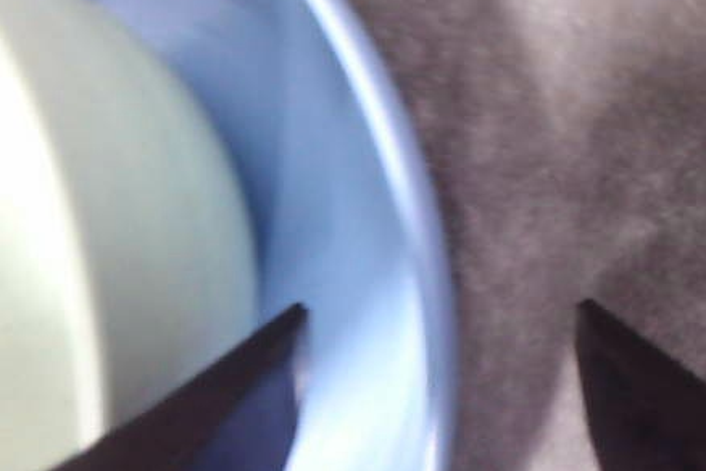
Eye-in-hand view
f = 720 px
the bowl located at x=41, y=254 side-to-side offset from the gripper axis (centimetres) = 9.7 left
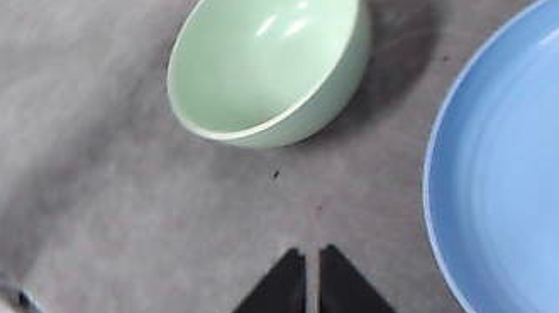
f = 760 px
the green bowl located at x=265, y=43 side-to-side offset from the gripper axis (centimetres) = 2.9 left
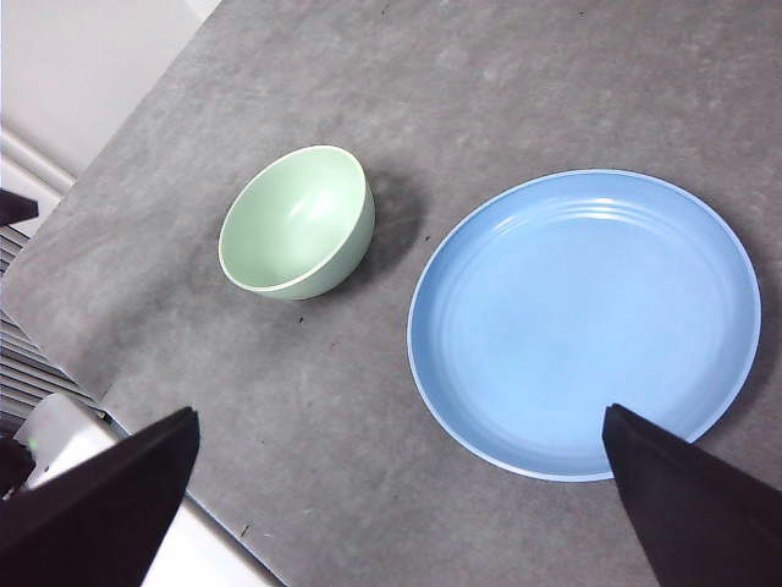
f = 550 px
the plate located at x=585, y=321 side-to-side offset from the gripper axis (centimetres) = 11.3 right
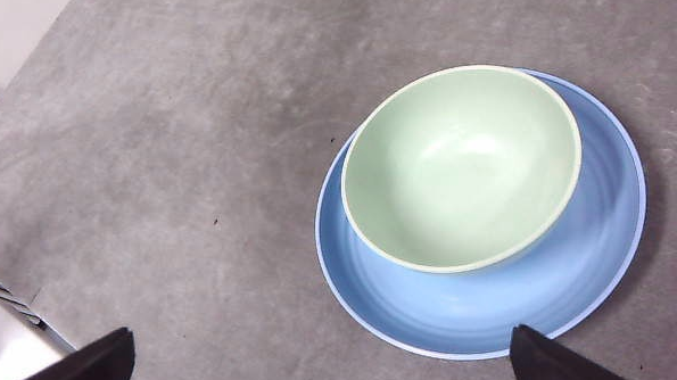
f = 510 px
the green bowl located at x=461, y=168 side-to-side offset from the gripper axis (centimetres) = 9.7 right
